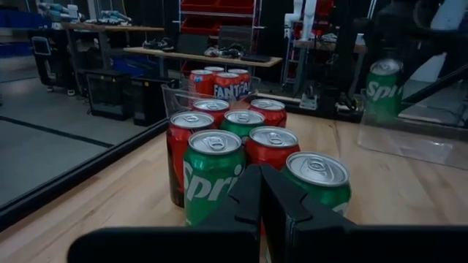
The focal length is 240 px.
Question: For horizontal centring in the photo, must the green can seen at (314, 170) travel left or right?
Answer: left

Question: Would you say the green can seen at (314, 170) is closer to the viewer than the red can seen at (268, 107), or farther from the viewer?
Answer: closer

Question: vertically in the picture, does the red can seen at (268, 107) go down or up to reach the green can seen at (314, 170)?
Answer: down

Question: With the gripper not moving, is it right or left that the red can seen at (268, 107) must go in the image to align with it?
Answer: left

